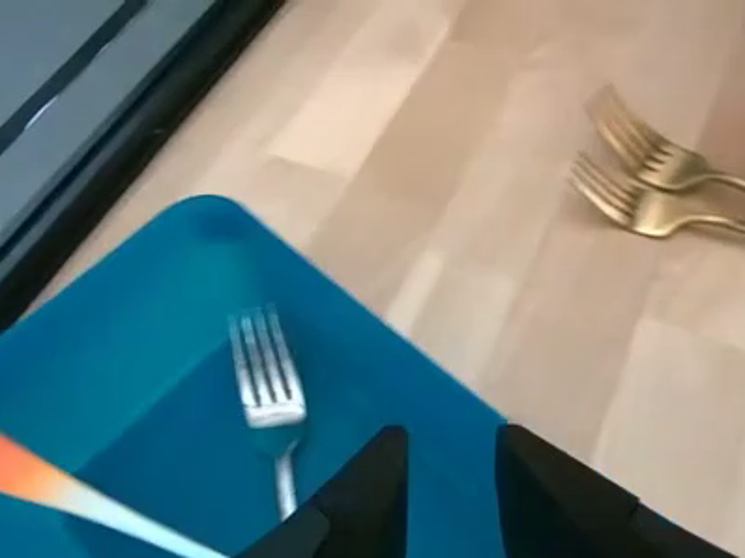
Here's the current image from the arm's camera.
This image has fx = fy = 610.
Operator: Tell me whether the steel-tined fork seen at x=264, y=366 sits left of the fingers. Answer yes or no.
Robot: yes
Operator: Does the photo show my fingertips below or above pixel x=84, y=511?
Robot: In the photo, the fingertips are above pixel x=84, y=511.
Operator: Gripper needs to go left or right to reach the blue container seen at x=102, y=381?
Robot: Hmm, left.
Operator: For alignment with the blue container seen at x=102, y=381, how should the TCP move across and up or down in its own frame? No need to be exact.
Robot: To center the blue container seen at x=102, y=381 on the tool axis, the gripper moves 115mm to the left and 31mm down.
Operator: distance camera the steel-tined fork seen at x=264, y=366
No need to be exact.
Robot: Roughly 235mm from the viewpoint.
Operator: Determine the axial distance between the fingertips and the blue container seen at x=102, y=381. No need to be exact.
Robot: That'd be 102mm.
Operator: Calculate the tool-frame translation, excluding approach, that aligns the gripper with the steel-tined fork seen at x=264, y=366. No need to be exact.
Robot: It's 60mm to the left and 33mm down in the gripper's frame.
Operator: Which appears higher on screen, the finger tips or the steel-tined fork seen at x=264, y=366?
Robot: The steel-tined fork seen at x=264, y=366 is higher in the picture.
